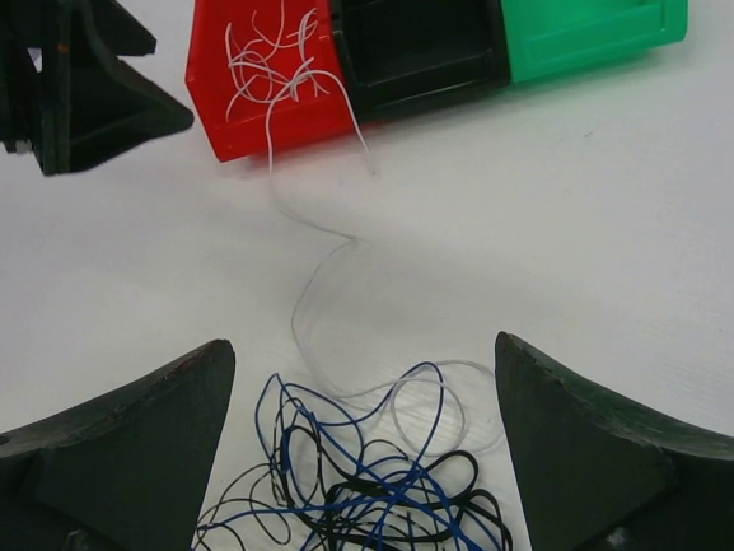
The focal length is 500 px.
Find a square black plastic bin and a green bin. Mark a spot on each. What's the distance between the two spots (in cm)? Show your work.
Square black plastic bin: at (421, 45), depth ≈ 44.2 cm
Green bin: at (620, 18), depth ≈ 34.4 cm
Difference across the image ≈ 13.2 cm
Depth difference = 44.2 − 34.4 = 9.8 cm
Total distance = √(difference across the image² + depth difference²) = √(13.2² + 9.8²) = 16.4 cm
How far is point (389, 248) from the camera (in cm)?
36.8
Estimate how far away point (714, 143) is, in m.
0.336
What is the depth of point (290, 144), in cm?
41.0
